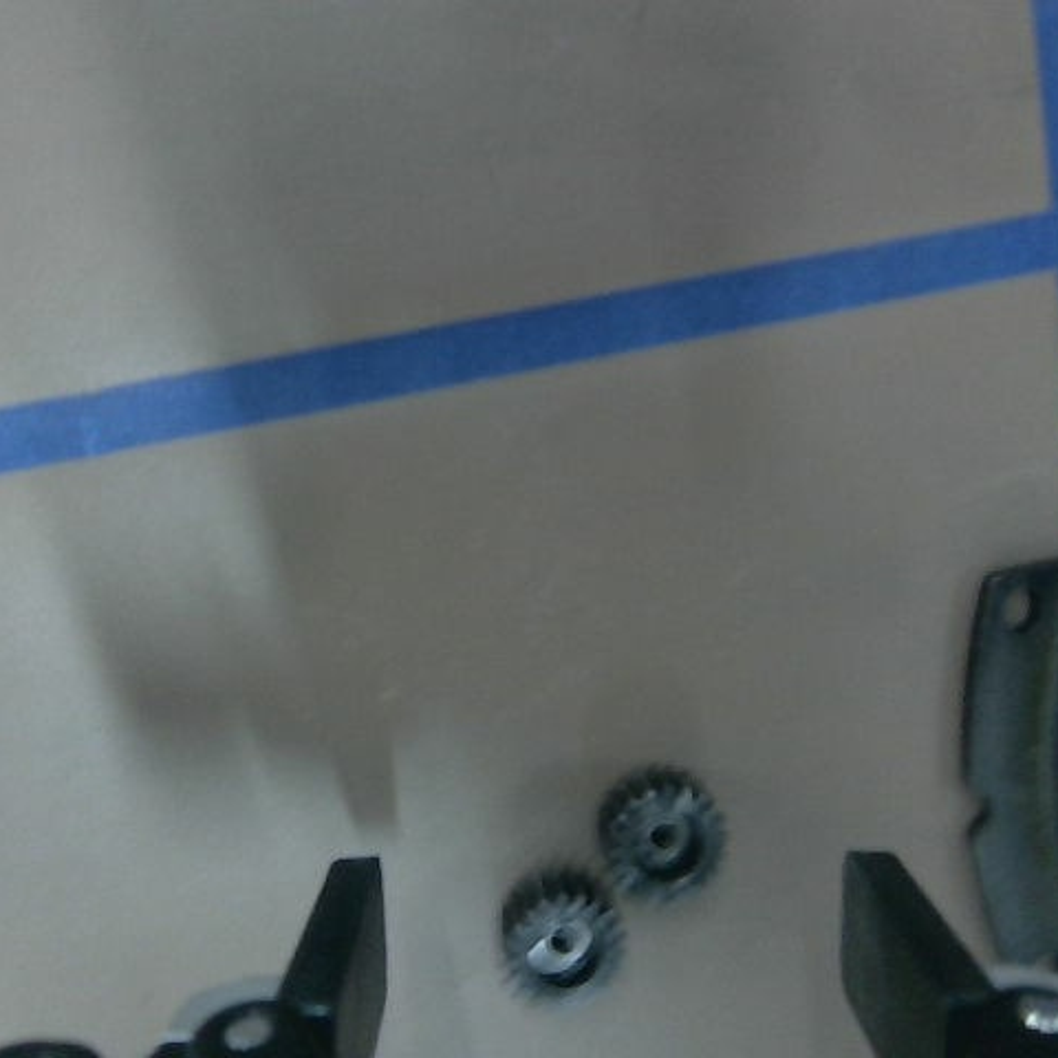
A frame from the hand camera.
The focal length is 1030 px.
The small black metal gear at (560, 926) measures 0.022 metres across.
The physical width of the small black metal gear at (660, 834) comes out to 0.021 metres.
